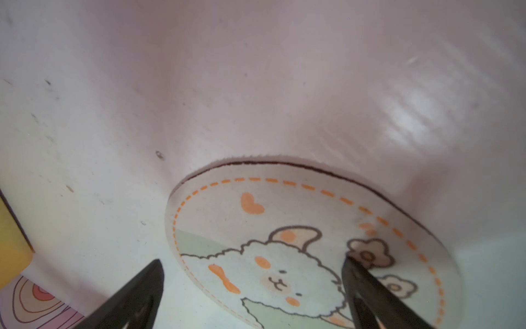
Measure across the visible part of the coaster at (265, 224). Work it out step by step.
True size ≈ 16.8 cm
Opposite edges: (169, 245), (442, 245)
Size in pixels = 442 - 169 = 273 px
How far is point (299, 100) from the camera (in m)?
0.065
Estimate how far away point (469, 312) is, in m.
0.086
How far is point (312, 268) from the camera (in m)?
0.106
